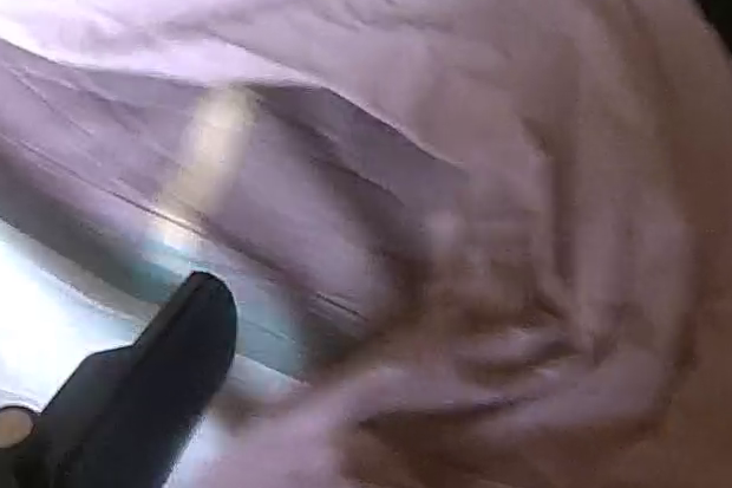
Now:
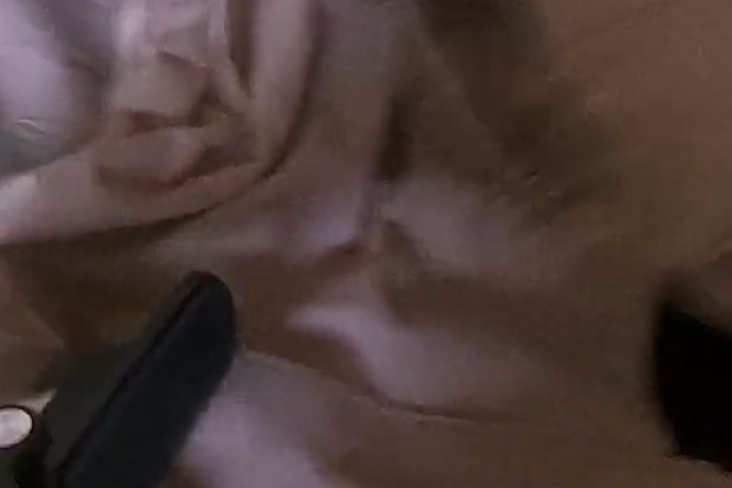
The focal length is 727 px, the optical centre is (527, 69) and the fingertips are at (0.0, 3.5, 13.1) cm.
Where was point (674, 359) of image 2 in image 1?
out of view
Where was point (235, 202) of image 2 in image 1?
[566, 389]
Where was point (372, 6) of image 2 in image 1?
[673, 227]
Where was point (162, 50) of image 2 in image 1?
[489, 257]
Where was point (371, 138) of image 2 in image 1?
[671, 339]
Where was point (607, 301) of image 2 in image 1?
out of view
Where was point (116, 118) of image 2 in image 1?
[442, 309]
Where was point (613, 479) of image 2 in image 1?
out of view
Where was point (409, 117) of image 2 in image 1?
[698, 319]
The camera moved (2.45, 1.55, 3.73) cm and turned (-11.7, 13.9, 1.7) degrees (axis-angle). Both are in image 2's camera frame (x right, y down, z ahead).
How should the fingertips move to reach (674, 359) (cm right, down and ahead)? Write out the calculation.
Match in image 1: out of view, so can't triangulate
Estimated depth ≈ 16.6 cm
Right of the camera ≈ 3.6 cm
Down from the camera ≈ 7.1 cm
Offset = (right, down, depth) - fingertips = (3.6, 7.1, 16.6) - (0.0, 3.5, 13.1) = (3.6, 3.6, 3.5) cm
Between the fingers? no
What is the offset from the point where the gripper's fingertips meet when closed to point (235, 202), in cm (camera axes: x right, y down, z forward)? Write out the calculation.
Match in image 1: (566, 389)
Lens distortion: too large to triangulate
Estimated depth ≈ 12.6 cm
Right of the camera ≈ -5.5 cm
Down from the camera ≈ 2.5 cm
Offset = (right, down, depth) - fingertips = (-5.5, 2.5, 12.6) - (0.0, 3.5, 13.1) = (-5.5, -1.0, -0.5) cm
Between the fingers? no
